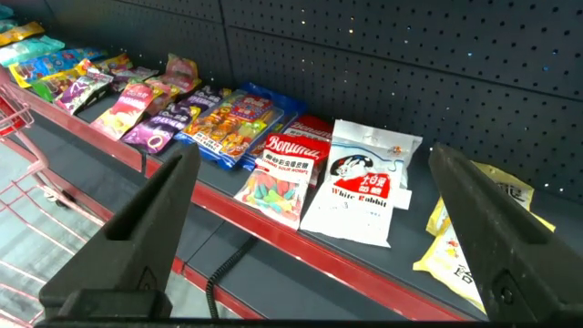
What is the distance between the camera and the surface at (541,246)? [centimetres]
7.6 centimetres.
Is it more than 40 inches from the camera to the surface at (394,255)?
No.
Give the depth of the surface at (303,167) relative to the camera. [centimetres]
52.5 centimetres.
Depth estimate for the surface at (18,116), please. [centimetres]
50.5 centimetres.
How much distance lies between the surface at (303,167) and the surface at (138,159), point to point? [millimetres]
362 millimetres.
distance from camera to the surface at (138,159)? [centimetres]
63.3 centimetres.
